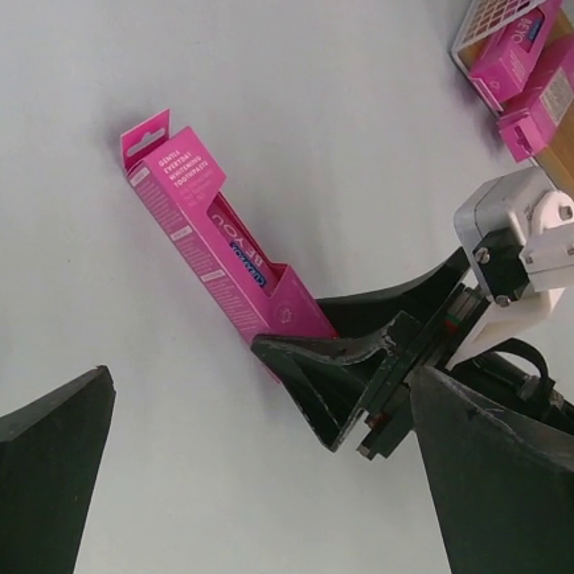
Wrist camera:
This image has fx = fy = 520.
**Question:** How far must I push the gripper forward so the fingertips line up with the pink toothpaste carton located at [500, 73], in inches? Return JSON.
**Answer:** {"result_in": 14.2}

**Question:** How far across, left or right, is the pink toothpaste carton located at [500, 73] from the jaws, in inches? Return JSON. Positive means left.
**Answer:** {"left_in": -8.1}

